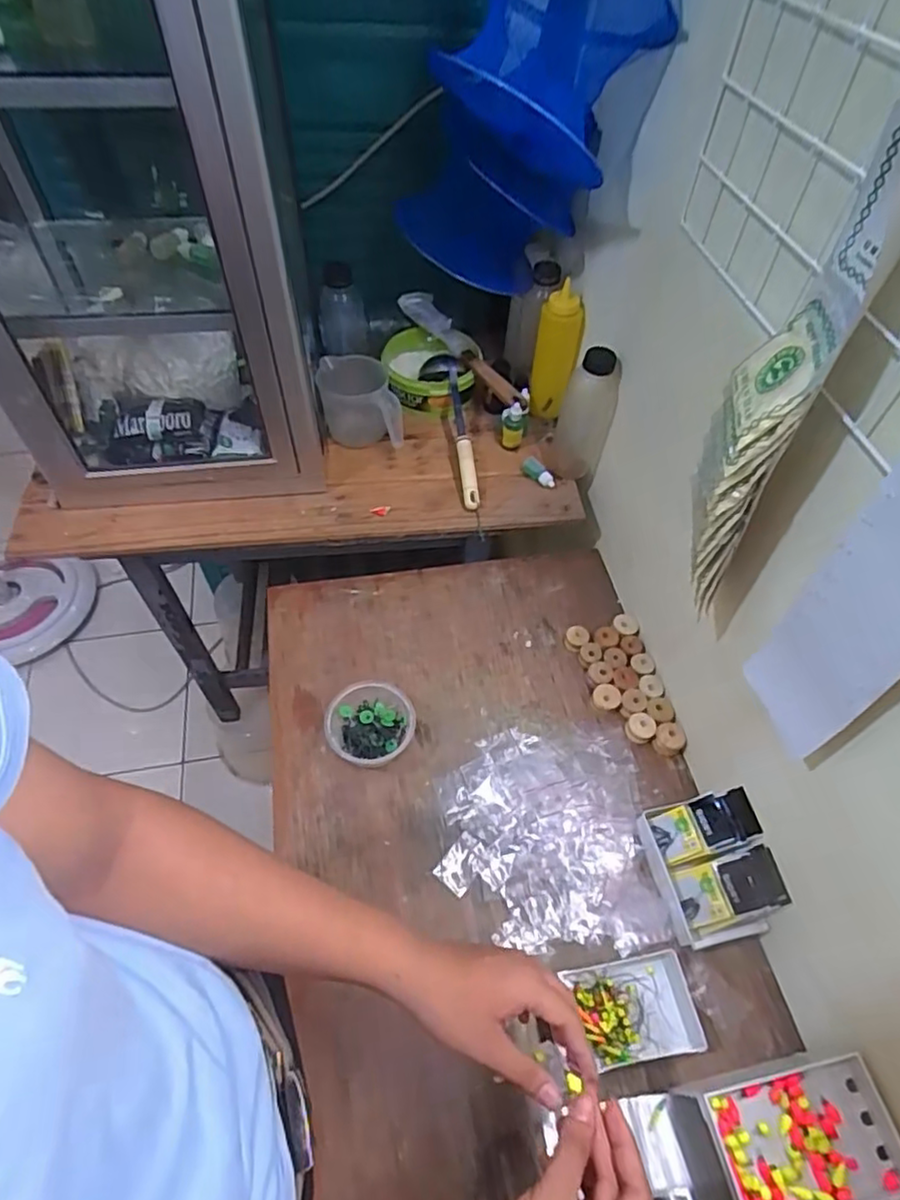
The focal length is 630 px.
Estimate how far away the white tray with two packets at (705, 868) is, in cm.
65.8
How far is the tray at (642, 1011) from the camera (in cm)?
60.6
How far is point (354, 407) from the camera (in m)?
0.89
